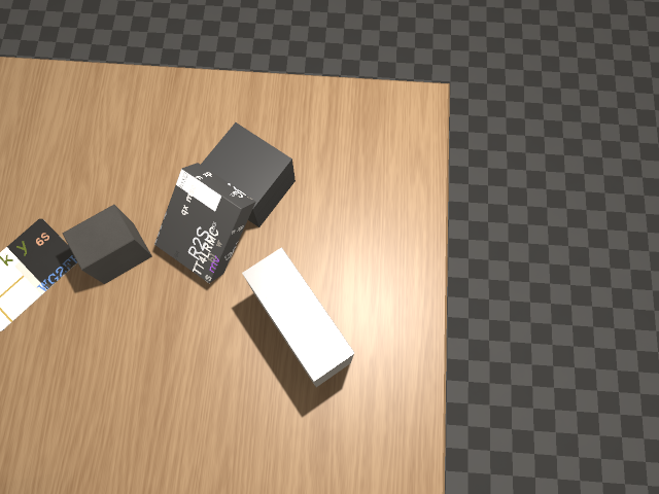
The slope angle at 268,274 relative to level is 0 deg.
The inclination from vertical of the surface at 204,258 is 47 deg.
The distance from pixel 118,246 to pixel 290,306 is 14.3 centimetres.
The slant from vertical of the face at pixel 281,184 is 0 deg.
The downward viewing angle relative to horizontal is 73 deg.
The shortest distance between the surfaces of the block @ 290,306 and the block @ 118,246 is 9.2 centimetres.
